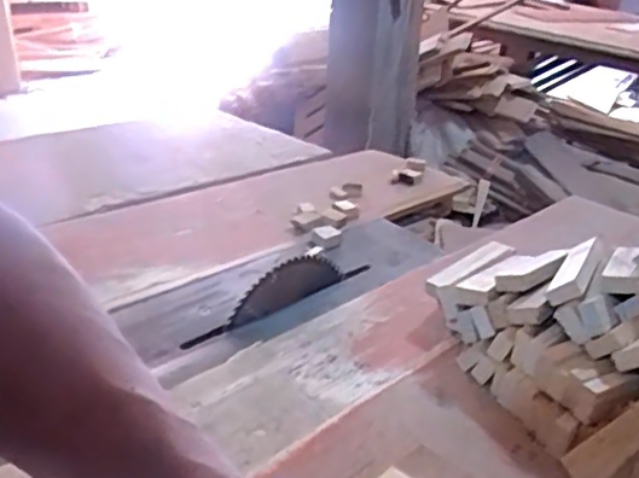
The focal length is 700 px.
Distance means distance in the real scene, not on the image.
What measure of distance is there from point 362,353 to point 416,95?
82.28 inches

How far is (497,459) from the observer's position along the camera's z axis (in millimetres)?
646

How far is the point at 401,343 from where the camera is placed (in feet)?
2.650

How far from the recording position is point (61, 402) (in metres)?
0.305

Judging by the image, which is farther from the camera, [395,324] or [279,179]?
[279,179]

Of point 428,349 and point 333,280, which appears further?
point 333,280

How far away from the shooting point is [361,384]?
2.424 ft

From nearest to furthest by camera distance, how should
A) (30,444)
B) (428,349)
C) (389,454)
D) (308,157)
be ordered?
(30,444), (389,454), (428,349), (308,157)

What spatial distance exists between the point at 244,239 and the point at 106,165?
36.2 centimetres

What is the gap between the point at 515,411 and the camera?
69.3 centimetres

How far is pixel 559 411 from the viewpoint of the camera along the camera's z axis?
65.5 cm

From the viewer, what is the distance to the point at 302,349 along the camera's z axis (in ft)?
2.608

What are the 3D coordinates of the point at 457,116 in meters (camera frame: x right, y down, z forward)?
(0.575, -0.512, 2.861)

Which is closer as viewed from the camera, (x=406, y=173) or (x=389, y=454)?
(x=389, y=454)

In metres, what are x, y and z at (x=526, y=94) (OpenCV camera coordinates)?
(0.853, -0.595, 2.808)

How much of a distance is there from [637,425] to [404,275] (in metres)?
0.417

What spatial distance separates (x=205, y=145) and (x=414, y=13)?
1654 mm

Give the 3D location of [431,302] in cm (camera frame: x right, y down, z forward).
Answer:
(14.3, 8.0, 88.1)

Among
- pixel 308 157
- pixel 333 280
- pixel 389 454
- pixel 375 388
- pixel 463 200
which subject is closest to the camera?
pixel 389 454

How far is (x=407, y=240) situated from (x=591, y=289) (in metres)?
0.404

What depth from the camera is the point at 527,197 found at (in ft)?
9.139

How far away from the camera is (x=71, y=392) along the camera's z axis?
0.998ft
